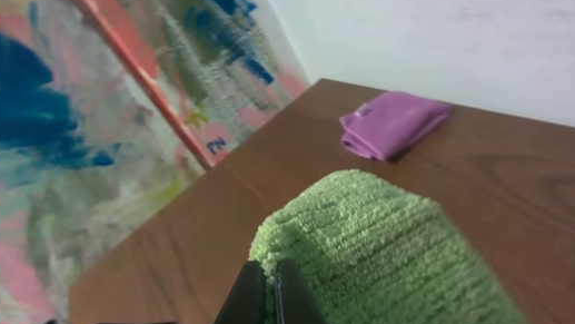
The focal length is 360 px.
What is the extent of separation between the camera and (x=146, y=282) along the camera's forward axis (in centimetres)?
68.6

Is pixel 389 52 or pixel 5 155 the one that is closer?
pixel 389 52

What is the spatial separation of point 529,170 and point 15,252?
1228 mm

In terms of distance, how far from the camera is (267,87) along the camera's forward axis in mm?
1158

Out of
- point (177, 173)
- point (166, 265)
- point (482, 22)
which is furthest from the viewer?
point (177, 173)

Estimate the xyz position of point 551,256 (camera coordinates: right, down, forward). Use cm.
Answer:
(27.2, 9.8, 39.1)

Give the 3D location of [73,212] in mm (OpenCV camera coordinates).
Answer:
(-630, 148, 1022)

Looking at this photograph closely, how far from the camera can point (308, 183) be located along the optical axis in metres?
0.672

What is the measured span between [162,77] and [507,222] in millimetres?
893

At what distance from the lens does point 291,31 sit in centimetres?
106.7

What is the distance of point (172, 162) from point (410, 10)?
2.594 ft

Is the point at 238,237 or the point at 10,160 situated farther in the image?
the point at 10,160

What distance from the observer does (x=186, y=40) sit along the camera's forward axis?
999mm

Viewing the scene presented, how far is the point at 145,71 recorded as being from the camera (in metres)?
0.980

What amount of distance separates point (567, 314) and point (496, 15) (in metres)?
0.374

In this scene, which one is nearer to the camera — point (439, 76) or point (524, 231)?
point (524, 231)

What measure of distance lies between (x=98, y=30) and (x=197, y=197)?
0.507 m

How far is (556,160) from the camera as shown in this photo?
46.8cm

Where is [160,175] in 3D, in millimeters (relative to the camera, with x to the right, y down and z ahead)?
(-396, 41, 1103)

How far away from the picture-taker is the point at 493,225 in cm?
44.5

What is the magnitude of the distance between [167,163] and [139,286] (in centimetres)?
48.4

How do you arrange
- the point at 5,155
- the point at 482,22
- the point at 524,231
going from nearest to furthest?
the point at 524,231, the point at 482,22, the point at 5,155

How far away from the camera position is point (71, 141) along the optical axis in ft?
3.133
